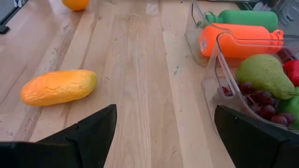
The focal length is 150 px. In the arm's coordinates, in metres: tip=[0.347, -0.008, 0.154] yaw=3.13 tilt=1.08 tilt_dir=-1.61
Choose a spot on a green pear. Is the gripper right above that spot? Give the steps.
Green pear: pixel (264, 74)
Going straight down, the gripper lands at: (151, 164)
Gap right in the image ≈ 0.187 m
Gap up in the image ≈ 0.125 m
Image right, in the arm's axes = (cos(yaw), sin(yaw)) = (cos(3.13), sin(3.13)) = (-1.000, 0.012)
Image up, in the arm's axes = (-sin(yaw), cos(yaw)) = (-0.012, -1.000)
Move = gap right * image right + gap up * image up = 0.187 * (-1.000, 0.012) + 0.125 * (-0.012, -1.000) = (-0.189, -0.123) m
Target = tip + move = (0.347, -0.008) + (-0.189, -0.123) = (0.158, -0.131) m
Length of the move = sqrt((-0.189)^2 + (-0.123)^2) = 0.225 m
Lined up (within 0.02 m)? 0.225 >= 0.02, so no
